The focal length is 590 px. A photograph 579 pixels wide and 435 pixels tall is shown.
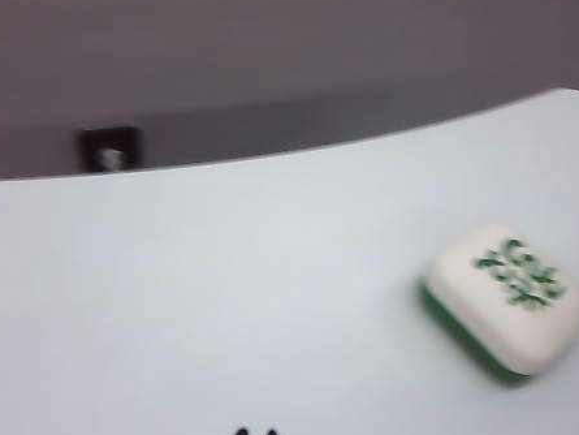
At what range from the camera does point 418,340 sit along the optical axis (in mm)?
433

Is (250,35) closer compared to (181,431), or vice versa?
(181,431)

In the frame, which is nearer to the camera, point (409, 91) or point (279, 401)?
point (279, 401)

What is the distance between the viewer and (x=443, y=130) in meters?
0.59

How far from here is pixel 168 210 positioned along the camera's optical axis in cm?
47.7

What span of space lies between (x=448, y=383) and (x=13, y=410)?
283 millimetres

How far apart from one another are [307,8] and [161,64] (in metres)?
0.21

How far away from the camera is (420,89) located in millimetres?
999

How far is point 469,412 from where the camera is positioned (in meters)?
0.40

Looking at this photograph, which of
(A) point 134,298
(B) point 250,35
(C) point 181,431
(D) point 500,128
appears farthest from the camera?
(B) point 250,35

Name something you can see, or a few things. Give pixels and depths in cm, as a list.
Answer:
- block [508, 296]: 39.3 cm

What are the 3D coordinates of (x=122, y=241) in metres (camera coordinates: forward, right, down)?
(0.453, -0.126, 0.018)

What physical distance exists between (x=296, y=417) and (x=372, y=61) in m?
0.66

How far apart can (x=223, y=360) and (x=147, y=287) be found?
0.08m

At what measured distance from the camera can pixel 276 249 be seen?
46.8 cm

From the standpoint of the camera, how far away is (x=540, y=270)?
411mm

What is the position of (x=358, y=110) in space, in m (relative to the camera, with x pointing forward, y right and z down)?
(0.998, 0.117, -0.183)

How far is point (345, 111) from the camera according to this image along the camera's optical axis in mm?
992
